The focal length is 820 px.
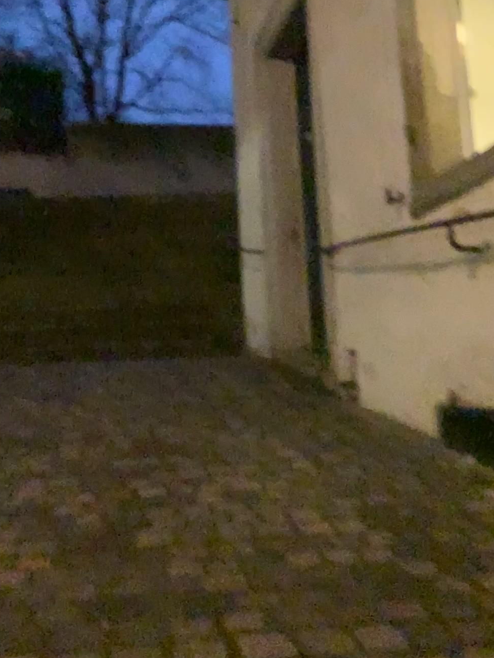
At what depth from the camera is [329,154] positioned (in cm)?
437

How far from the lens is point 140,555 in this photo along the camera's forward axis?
6.64ft

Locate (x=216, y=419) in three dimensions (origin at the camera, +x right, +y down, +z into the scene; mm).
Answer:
(-141, 413, 3788)

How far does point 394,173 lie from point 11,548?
2370mm

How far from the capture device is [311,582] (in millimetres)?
1830

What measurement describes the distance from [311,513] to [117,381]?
284cm

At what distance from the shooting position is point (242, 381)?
16.1 ft

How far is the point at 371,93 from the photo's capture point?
379 cm

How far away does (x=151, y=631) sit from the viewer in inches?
63.0

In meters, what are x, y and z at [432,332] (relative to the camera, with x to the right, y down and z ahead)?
(0.73, 0.01, 3.24)

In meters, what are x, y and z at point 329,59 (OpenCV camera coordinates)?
(0.45, -1.45, 4.30)

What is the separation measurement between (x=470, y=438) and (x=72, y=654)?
182 cm

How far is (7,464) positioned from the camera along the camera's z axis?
2.98 m

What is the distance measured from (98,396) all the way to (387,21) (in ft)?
8.06

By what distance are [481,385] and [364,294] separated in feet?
4.29

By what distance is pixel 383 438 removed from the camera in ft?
11.1

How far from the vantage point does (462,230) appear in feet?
9.72
